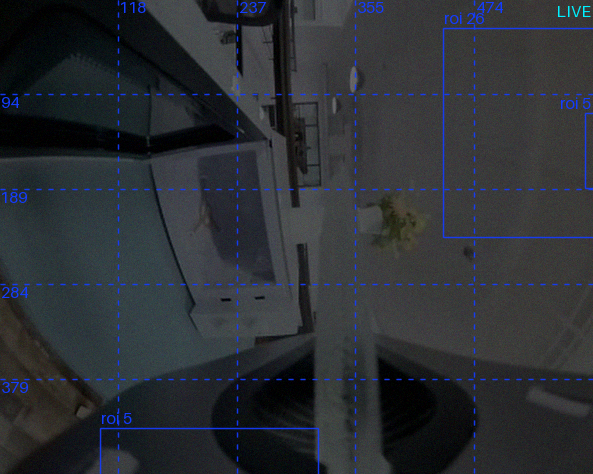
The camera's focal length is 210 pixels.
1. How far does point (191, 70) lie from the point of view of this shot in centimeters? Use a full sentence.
Along the camera's viewing axis, point (191, 70) is 9.8 cm out.
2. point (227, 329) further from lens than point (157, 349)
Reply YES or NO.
YES
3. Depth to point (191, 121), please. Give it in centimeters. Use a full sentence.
The range from the camera to point (191, 121) is 23.9 cm.
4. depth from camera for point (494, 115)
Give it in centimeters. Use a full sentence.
The distance from the camera to point (494, 115) is 166.3 cm.
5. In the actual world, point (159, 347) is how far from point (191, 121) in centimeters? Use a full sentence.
Measured point to point, point (159, 347) and point (191, 121) are 39.0 cm apart.
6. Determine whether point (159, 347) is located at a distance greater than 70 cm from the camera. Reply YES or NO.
NO
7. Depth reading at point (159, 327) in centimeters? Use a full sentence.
By my estimate, point (159, 327) is 36.3 cm from the camera.
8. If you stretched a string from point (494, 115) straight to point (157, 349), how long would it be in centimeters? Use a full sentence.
A string stretched from point (494, 115) to point (157, 349) would measure 347.4 cm.
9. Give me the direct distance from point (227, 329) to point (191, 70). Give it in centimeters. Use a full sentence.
Measured point to point, point (227, 329) and point (191, 70) are 48.9 cm apart.
